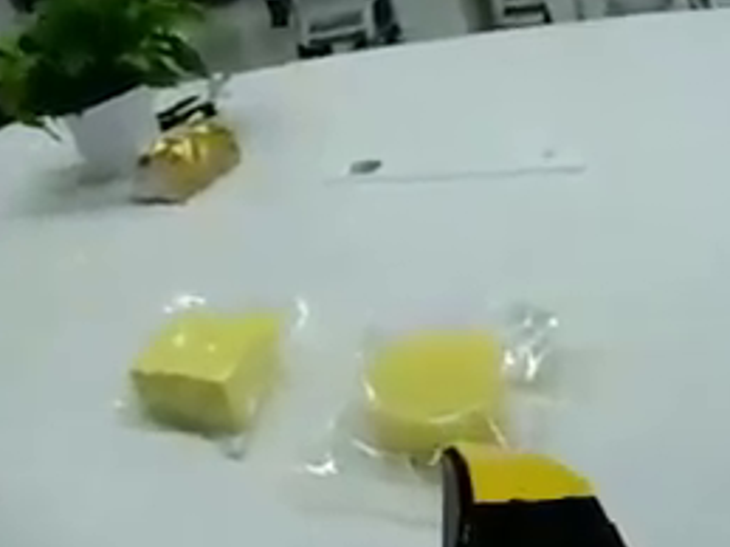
Does pixel <658, 475> appear deeper in the image than pixel <472, 57>? (Y/N) N
Does pixel <345, 308> appear deeper in the image than pixel <252, 125>? (Y/N) N
Does pixel <4, 463> appear deeper in the image than pixel <277, 198>? (Y/N) N
Compute the norm of the vector from pixel <277, 198> to pixel <229, 105>. Round it. ~0.54 metres
Give me the range from the camera to pixel <229, 105>. Round it. The depth is 1.14 metres.
